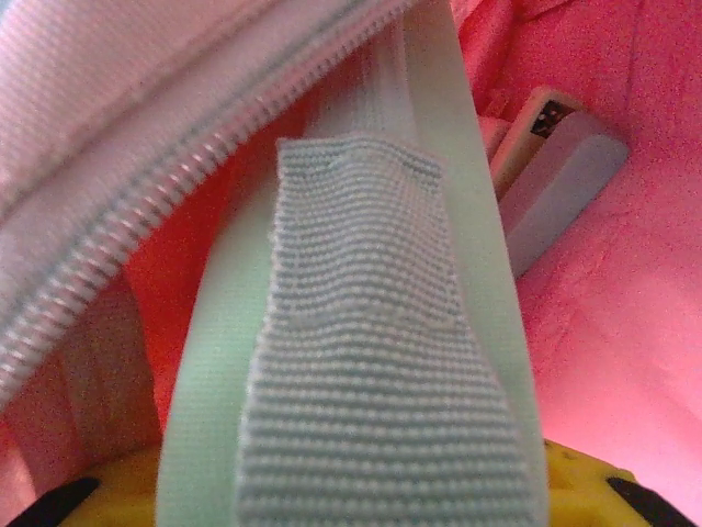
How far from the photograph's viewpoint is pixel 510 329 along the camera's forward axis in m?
0.07

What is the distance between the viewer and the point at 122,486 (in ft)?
0.20

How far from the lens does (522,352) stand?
6.5 centimetres

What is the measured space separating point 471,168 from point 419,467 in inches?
2.04

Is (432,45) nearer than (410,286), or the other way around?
(410,286)

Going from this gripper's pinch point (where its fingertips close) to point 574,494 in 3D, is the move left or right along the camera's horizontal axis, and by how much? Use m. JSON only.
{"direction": "right", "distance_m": 0.030}

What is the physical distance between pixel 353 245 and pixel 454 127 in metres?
0.04

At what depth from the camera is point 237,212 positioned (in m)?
0.07

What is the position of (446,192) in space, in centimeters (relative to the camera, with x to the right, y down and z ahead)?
(1.6, -1.3, 7.4)

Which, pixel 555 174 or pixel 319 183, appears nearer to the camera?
pixel 319 183

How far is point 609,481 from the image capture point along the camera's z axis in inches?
2.43

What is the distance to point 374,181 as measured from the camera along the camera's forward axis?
0.07 metres

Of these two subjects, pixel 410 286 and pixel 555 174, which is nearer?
pixel 410 286

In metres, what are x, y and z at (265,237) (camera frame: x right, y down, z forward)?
(-0.013, -0.005, 0.067)

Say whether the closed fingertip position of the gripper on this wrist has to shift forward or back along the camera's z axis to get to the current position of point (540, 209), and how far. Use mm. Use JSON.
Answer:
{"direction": "forward", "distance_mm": 186}

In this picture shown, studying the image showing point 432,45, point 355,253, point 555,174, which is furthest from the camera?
point 555,174

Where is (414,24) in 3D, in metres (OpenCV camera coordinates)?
(0.013, -0.052, 0.091)

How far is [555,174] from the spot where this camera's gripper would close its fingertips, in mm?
231

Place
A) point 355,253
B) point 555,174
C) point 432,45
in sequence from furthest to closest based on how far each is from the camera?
point 555,174 → point 432,45 → point 355,253

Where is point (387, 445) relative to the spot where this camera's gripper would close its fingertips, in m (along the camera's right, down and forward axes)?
(0.004, -0.014, -0.042)

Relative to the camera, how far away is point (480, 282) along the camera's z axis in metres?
0.07

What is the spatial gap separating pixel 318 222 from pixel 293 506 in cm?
3.7

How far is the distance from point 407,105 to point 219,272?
4.4 centimetres

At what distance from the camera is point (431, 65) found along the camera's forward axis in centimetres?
8.7

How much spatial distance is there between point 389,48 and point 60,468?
0.323ft

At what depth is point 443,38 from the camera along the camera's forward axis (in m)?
0.09
